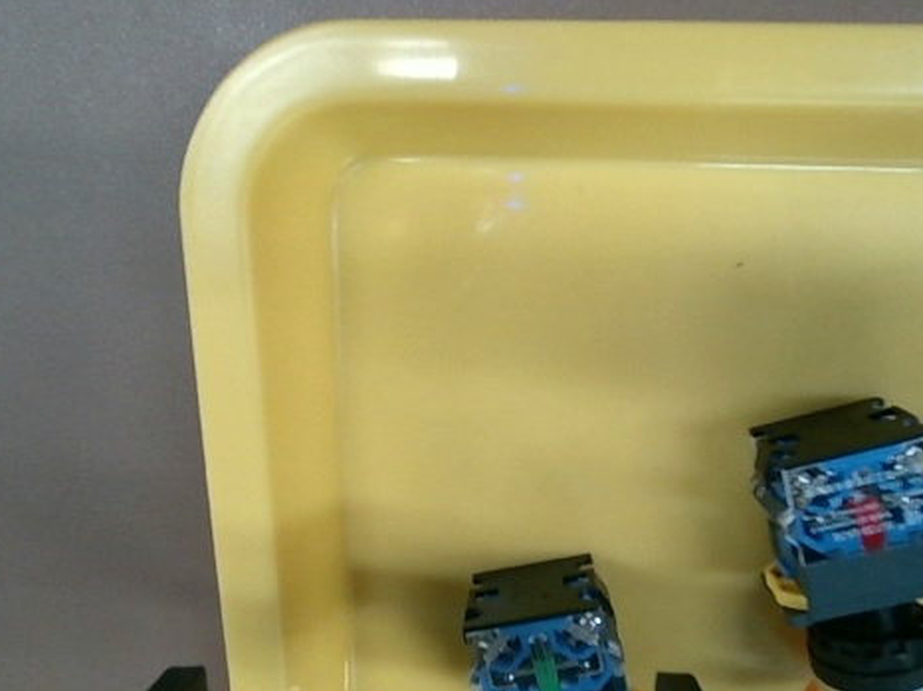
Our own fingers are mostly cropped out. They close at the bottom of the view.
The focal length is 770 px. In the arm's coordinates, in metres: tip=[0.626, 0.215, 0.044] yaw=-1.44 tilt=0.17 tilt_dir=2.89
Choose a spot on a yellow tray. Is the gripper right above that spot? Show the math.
Yellow tray: pixel (512, 268)
Going straight down, the gripper lands at: (457, 586)
Gap right in the picture ≈ 0.015 m
Gap up in the picture ≈ 0.085 m
Picture right, in the arm's axes = (cos(yaw), sin(yaw)) = (cos(-1.44), sin(-1.44)) = (0.130, -0.991)
Picture up, in the arm's axes = (-sin(yaw), cos(yaw)) = (0.991, 0.130)
Move = gap right × picture right + gap up × picture up = 0.015 × (0.130, -0.991) + 0.085 × (0.991, 0.130) = (0.086, -0.004) m
Goal = tip + move = (0.626, 0.215) + (0.086, -0.004) = (0.712, 0.211) m
Length of the move = √(0.086² + (-0.004)²) = 0.086 m
Lined up (within 0.02 m)? 0.086 ≥ 0.02, so no
